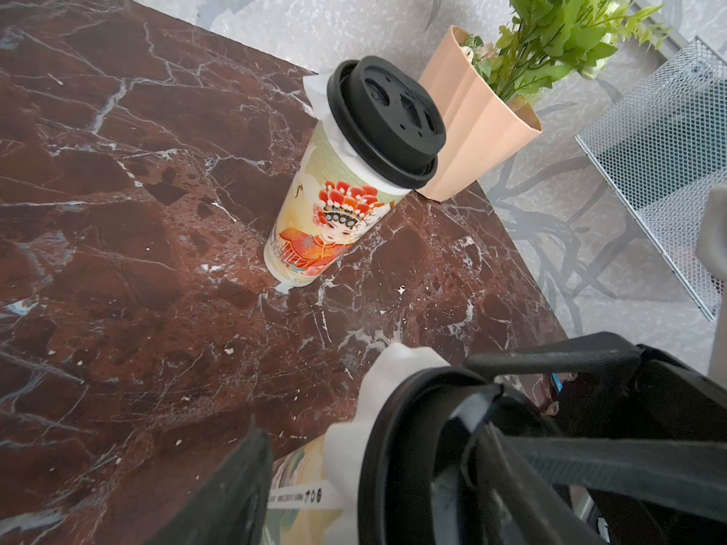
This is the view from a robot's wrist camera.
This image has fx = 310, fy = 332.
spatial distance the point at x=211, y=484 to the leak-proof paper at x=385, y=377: 68 mm
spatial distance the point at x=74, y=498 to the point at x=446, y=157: 497 mm
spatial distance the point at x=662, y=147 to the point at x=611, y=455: 594 mm
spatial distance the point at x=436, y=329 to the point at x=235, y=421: 258 mm
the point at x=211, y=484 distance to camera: 72 mm
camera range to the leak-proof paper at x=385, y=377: 123 mm
